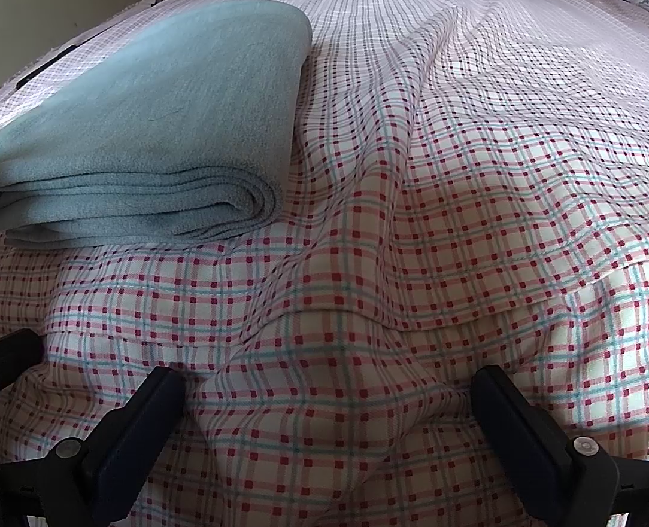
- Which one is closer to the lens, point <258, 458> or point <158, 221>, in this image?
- Point <258, 458>.
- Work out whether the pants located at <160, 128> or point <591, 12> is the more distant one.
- Point <591, 12>.
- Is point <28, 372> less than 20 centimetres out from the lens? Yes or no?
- Yes.
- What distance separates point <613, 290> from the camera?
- About 8.1 centimetres.
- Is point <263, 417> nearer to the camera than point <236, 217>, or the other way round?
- Point <263, 417>.
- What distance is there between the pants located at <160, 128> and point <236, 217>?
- About 3.8 centimetres.
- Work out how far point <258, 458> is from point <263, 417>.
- About 1.0 centimetres.
